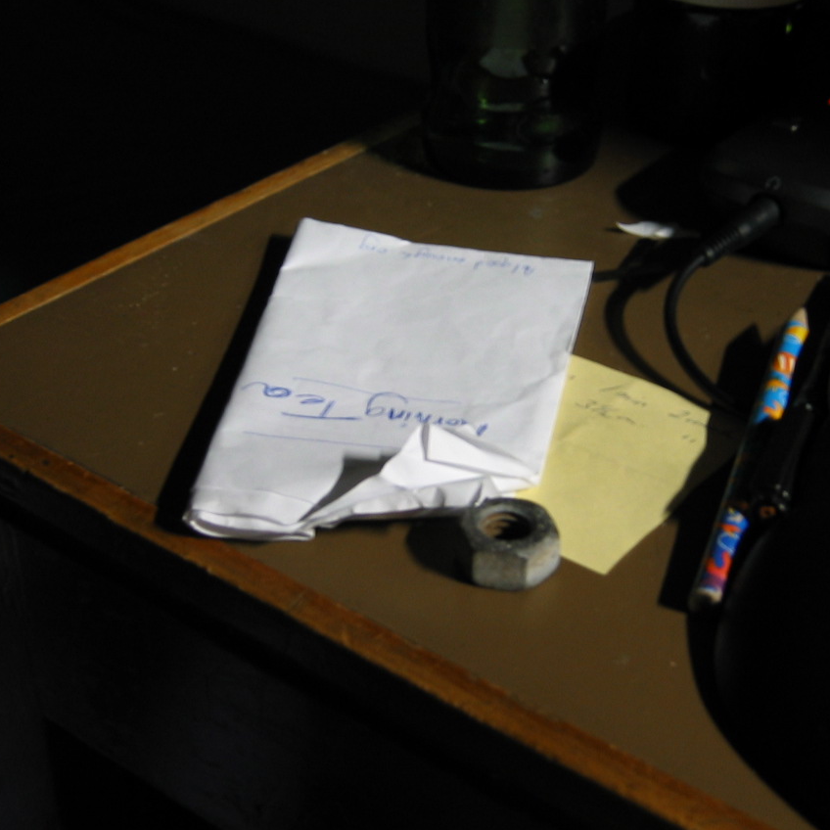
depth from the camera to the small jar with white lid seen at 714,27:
85 centimeters
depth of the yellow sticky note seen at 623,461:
68 centimeters
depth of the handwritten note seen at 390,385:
71 centimeters
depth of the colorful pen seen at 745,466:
65 centimeters
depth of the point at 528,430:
68 centimeters
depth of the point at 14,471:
68 centimeters
